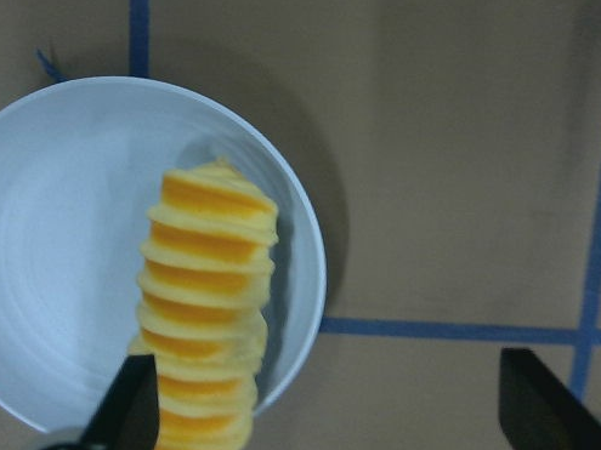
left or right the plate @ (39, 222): left
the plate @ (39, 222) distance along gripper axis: 14.2 cm
